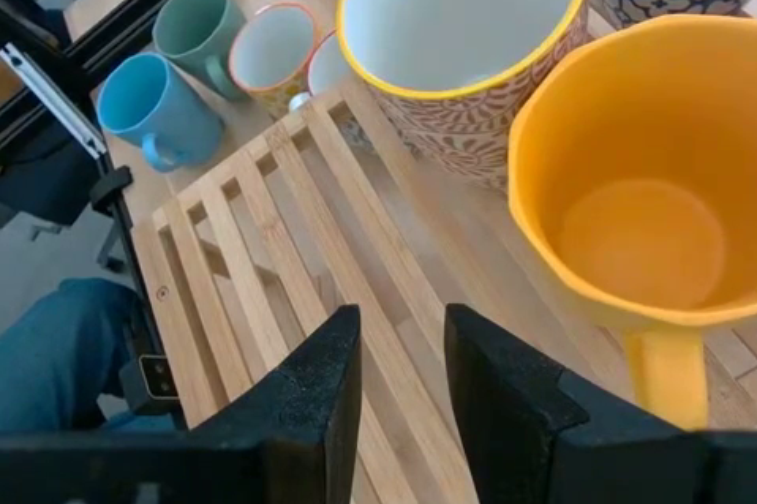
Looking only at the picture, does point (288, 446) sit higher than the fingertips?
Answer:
No.
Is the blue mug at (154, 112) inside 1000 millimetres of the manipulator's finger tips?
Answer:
Yes.
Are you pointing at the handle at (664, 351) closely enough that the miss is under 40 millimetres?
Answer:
No.
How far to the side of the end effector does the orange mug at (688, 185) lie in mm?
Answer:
Right by 121 millimetres.
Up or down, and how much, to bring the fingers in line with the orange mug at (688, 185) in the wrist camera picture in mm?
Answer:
Up by 3 millimetres.
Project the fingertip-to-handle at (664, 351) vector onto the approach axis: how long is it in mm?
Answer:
~27 millimetres.
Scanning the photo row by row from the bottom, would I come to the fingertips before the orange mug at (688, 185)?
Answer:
Yes.
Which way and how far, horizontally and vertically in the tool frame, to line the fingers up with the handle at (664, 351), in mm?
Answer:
Right by 76 millimetres, down by 25 millimetres.
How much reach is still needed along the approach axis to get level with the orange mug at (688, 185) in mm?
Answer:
~102 millimetres.
